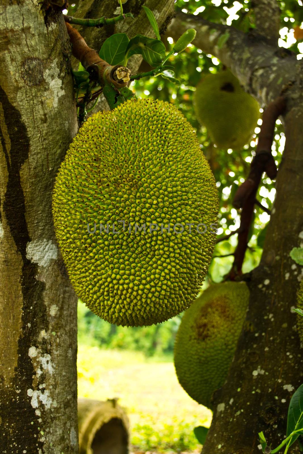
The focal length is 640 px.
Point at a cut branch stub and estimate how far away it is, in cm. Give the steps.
Location: (96, 62)
Edges: (65, 24), (125, 86)
Span in pixels = √((125 − 65)² + (86 − 24)²) = 86 px
Actual span ≈ 16.5 cm
Depth = focal length × actual span ÷ span in pixels = 640 × 16.5 ÷ 86 = 122.8 cm
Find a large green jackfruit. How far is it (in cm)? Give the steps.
Location: (129, 195)
Edges: (136, 101), (136, 324)
Span in pixels = 324 − 101 = 223 px
Actual span ≈ 40.4 cm
Depth = focal length × actual span ÷ span in pixels = 640 × 40.4 ÷ 223 = 115.9 cm
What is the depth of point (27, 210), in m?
1.235
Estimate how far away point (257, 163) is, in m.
1.686
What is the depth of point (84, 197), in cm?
116.4
